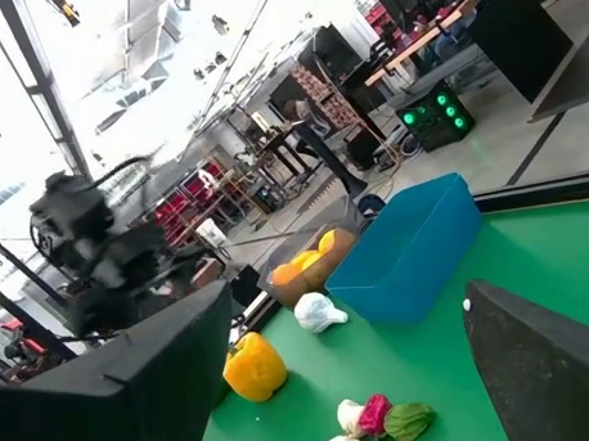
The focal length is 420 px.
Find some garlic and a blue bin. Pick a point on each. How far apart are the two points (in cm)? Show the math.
Garlic: at (351, 410), depth ≈ 36.6 cm
Blue bin: at (394, 271), depth ≈ 42.4 cm
Gap across the image ≈ 12.6 cm
Depth gap = 42.4 - 36.6 = 5.8 cm
Straight-line distance = sqrt(gap across the image^2 + depth gap^2) = sqrt(12.6^2 + 5.8^2) = 13.9 cm
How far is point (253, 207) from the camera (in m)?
4.512
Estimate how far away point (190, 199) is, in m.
4.343
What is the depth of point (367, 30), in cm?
441.5
